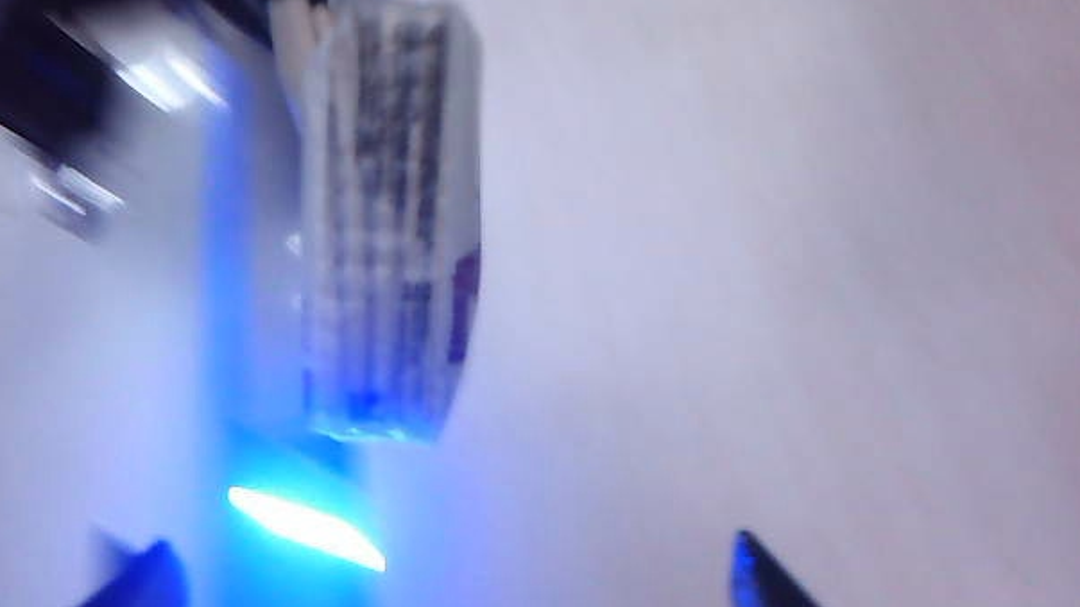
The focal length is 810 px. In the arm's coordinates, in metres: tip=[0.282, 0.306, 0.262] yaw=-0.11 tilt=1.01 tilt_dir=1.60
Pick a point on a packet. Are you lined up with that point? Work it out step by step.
Packet: pixel (389, 224)
Spot straight below the gripper: (661, 605)
Error right in the image: about -0.020 m
Error up in the image: about 0.051 m
Image right, in the arm's axes = (cos(yaw), sin(yaw)) = (cos(-0.11), sin(-0.11)) = (0.994, -0.110)
Image up, in the arm's axes = (-sin(yaw), cos(yaw)) = (0.110, 0.994)
Move = error right * image right + error up * image up = -0.020 * (0.994, -0.110) + 0.051 * (0.110, 0.994) = (-0.014, 0.053) m
Target = tip + move = (0.282, 0.306) + (-0.014, 0.053) = (0.268, 0.359) m
Length of the move = sqrt((-0.014)^2 + 0.053^2) = 0.055 m
Lined up (within 0.02 m)? 0.055 >= 0.02, so no
